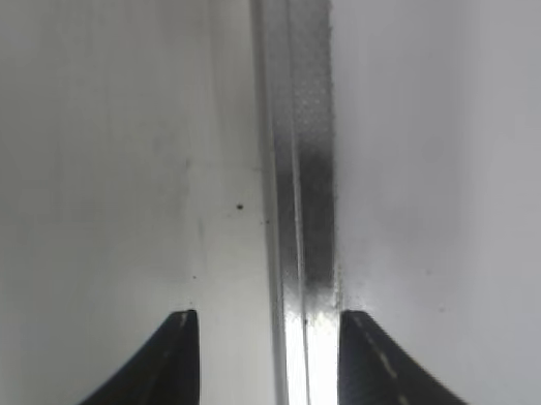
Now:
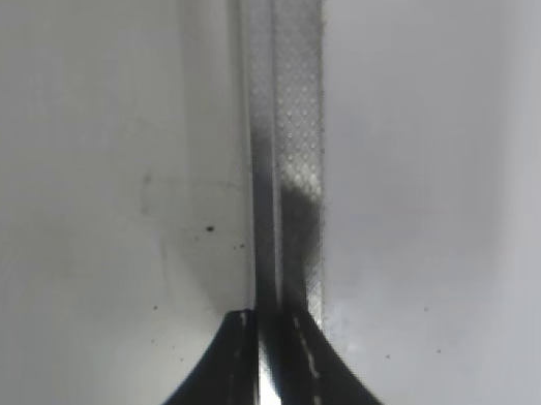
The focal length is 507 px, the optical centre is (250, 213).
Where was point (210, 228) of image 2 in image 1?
[240, 207]
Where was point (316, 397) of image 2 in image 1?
on the gripper
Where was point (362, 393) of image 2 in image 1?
on the gripper
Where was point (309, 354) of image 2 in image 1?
on the gripper
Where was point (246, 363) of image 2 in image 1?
on the gripper
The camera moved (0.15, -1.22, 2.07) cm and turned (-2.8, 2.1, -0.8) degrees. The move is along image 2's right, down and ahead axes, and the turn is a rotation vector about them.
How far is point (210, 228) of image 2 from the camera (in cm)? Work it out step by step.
Same point in image 1: (240, 207)
Lens distortion: small
Corrected for the turn = (240, 207) rotated by (2.8, -2.1, 0.8) degrees = (222, 182)
Parallax in y = 182 - 228 = -46 px
Pixels from centre = 182 - 213 = -31 px
Depth = (focal length · move down - pixels from centre · move ahead) / parallax = (507 · (-1.22) - (-31) · 2.07) / (-46) = (-618.54 - (-64.17)) / (-46) = -554.37 / (-46) = 12.1 cm
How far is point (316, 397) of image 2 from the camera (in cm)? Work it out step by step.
Same point in image 1: it moves with the camera, so can't triangulate
Depth by eye ≈ 8.1 cm
